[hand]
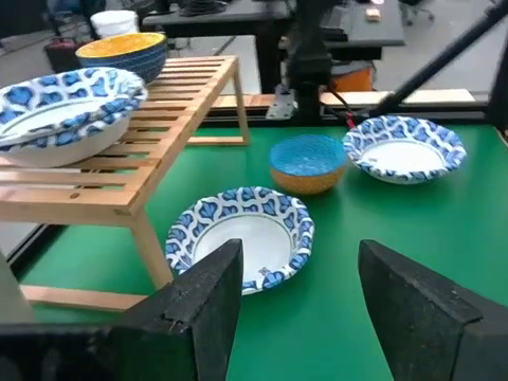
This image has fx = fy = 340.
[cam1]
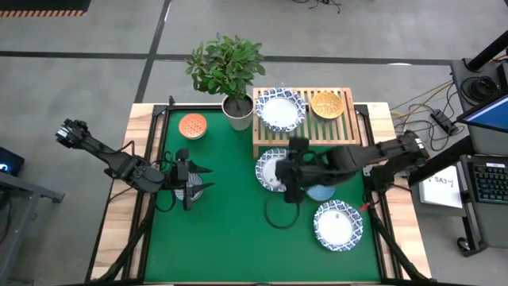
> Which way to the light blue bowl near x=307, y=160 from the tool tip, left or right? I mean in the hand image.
right
